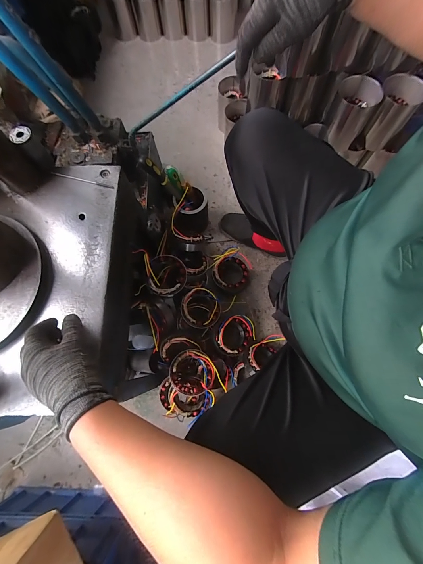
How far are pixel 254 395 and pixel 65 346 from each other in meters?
0.273

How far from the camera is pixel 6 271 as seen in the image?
411 millimetres

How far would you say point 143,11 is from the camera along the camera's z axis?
3.963 ft

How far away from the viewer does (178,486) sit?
0.766 feet

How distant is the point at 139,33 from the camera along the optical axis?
129.6 centimetres

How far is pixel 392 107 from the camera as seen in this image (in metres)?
0.748

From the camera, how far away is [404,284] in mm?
250

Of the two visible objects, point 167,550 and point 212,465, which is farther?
point 212,465

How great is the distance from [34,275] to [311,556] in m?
0.500

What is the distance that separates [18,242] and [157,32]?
149.2 centimetres

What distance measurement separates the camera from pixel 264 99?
827 mm

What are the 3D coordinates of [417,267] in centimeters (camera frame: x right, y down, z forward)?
(18.8, -1.3, 23.3)

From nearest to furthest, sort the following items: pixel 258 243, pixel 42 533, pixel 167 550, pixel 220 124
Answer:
pixel 167 550 < pixel 42 533 < pixel 258 243 < pixel 220 124

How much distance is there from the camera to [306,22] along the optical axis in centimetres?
33.1

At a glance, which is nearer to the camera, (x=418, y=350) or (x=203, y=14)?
(x=418, y=350)

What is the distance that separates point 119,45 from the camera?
1.288 metres

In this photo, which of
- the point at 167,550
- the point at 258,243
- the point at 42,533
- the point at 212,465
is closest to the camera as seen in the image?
the point at 167,550

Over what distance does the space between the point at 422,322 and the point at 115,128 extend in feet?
2.482

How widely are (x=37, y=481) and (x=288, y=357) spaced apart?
0.834 m

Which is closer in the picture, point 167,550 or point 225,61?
point 167,550

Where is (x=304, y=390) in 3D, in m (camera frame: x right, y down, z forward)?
(0.145, 0.170, 0.400)

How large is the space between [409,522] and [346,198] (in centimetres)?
43.6

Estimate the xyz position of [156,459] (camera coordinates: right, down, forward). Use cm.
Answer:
(-5.4, 17.6, 25.2)
